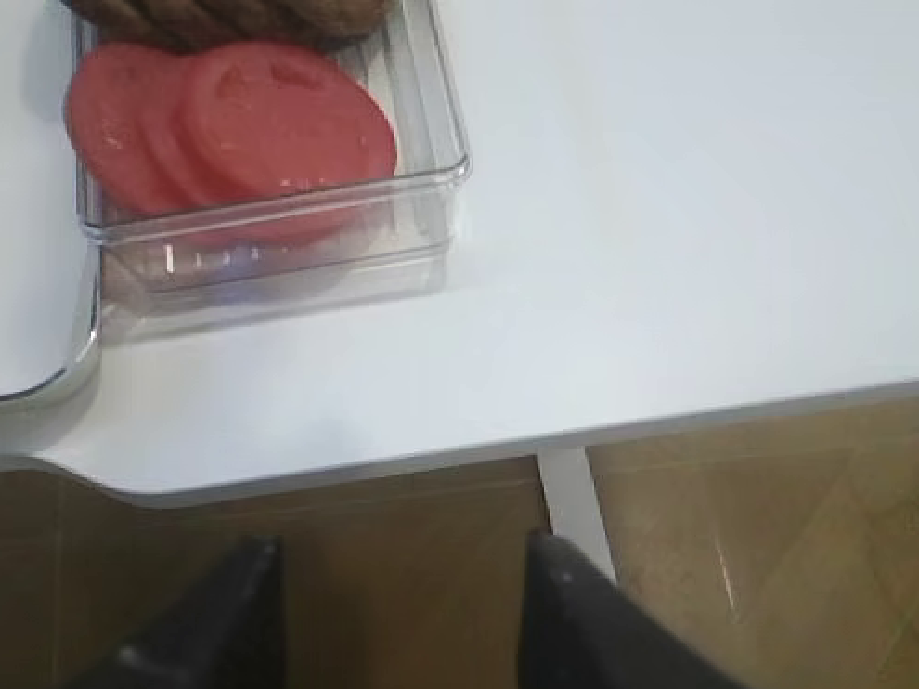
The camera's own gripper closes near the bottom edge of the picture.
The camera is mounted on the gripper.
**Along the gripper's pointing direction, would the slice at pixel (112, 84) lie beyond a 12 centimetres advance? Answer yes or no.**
Yes

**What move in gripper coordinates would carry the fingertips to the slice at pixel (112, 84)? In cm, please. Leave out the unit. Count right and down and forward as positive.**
[-10.1, -6.5, 24.4]

